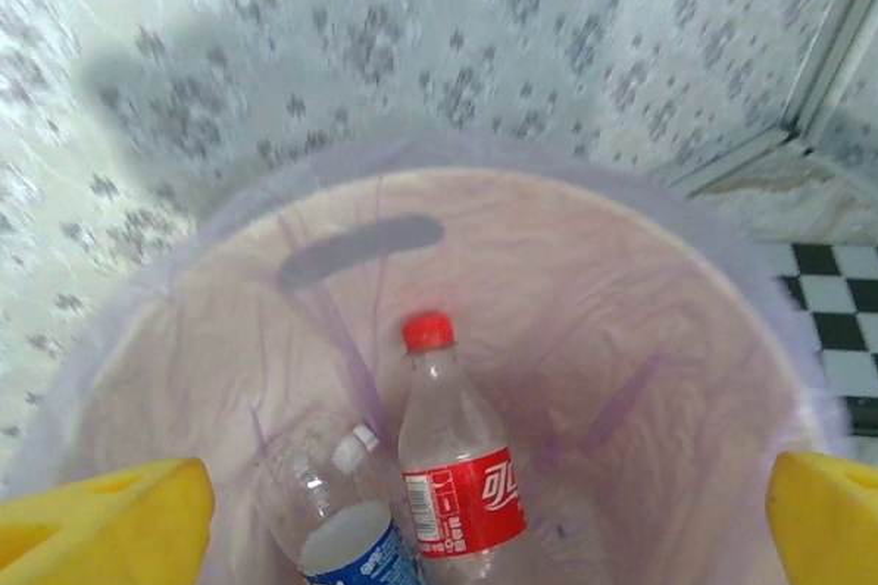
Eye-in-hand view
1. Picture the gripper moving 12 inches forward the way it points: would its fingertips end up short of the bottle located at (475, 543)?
Nope.
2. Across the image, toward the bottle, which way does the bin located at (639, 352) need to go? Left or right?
Left.
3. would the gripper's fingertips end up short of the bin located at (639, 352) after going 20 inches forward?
Nope.
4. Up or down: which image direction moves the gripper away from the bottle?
Up.
